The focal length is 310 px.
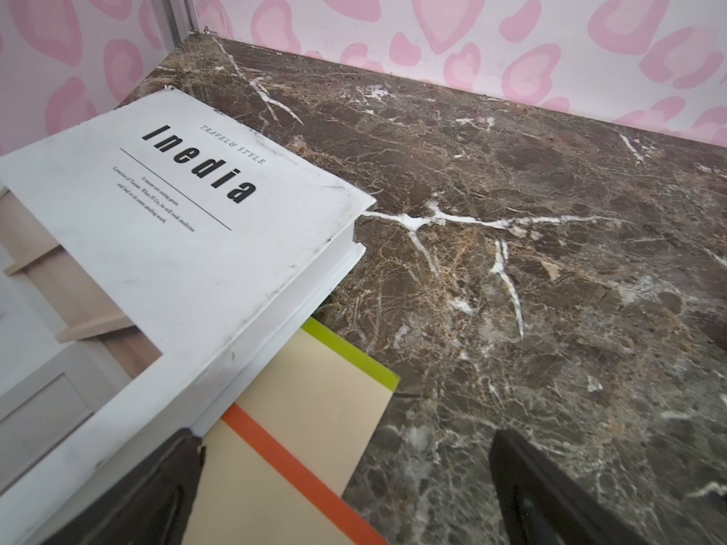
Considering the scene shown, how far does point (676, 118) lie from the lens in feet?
1.204

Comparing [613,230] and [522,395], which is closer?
[522,395]

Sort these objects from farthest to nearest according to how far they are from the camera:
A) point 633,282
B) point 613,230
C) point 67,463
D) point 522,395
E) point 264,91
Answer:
1. point 264,91
2. point 613,230
3. point 633,282
4. point 522,395
5. point 67,463

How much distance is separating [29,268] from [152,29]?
0.333 metres

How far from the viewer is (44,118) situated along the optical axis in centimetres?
24.1

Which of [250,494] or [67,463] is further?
[250,494]

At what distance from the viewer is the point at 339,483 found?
134 millimetres

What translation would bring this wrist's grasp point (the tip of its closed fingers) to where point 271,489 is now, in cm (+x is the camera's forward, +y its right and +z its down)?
(3.1, -3.3, 3.6)

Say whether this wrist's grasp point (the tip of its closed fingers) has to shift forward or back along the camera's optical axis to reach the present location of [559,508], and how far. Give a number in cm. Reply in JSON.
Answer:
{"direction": "back", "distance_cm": 2.6}

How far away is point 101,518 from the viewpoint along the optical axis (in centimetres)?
5.9

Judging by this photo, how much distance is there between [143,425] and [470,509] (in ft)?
0.450

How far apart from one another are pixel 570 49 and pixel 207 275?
0.409 m

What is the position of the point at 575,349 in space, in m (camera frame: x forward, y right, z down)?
(0.191, 0.127, 0.043)

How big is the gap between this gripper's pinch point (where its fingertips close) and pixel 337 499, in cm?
5.4

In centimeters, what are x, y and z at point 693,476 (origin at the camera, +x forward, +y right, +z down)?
(16.4, 16.6, 9.6)

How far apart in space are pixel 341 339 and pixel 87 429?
0.109 metres

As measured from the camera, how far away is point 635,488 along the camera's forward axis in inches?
6.15

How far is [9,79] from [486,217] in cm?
37.8

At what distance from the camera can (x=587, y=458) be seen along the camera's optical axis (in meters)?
0.160

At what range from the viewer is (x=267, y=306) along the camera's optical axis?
0.383 ft

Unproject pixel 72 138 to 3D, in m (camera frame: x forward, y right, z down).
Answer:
(0.167, -0.170, -0.073)

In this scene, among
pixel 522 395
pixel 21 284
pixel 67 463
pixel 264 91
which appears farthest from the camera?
pixel 264 91

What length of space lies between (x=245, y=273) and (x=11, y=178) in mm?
141

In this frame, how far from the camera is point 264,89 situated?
0.289 metres

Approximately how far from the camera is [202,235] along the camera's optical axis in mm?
133

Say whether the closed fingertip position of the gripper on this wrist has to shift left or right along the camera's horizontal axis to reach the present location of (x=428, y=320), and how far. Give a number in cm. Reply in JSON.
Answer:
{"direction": "right", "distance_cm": 4.4}

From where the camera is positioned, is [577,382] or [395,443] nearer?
[395,443]
